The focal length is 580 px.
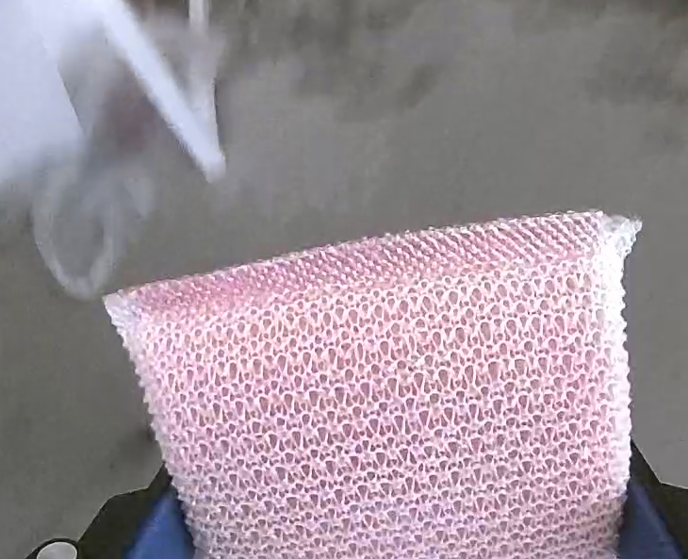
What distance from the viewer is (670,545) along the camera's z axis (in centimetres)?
6.5

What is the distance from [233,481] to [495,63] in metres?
0.692

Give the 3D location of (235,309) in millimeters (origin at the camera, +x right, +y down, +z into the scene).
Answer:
(-16, 4, 83)

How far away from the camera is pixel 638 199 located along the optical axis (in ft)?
1.719

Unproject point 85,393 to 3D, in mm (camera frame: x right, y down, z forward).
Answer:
(-296, 126, 609)

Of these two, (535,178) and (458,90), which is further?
(458,90)

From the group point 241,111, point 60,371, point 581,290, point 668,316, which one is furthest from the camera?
point 241,111

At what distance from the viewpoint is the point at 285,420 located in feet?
0.271

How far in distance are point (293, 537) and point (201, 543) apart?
0.017 m

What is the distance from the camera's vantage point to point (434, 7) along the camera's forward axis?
0.770 m

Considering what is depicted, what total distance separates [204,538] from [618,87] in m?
0.673

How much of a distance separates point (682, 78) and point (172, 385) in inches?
27.73

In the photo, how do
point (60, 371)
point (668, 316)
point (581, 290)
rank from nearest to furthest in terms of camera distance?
point (581, 290), point (668, 316), point (60, 371)

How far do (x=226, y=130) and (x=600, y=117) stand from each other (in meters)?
0.473

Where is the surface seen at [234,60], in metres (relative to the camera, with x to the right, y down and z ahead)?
(-0.173, -0.333, 0.841)

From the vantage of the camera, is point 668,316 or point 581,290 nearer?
point 581,290

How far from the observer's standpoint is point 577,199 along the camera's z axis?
1.790 ft

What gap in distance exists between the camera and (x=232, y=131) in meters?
0.753

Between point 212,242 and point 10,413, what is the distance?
339mm

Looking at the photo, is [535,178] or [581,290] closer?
[581,290]

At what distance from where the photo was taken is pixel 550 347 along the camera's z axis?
7.5cm

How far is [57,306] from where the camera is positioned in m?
0.691

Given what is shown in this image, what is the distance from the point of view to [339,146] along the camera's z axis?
0.677 metres
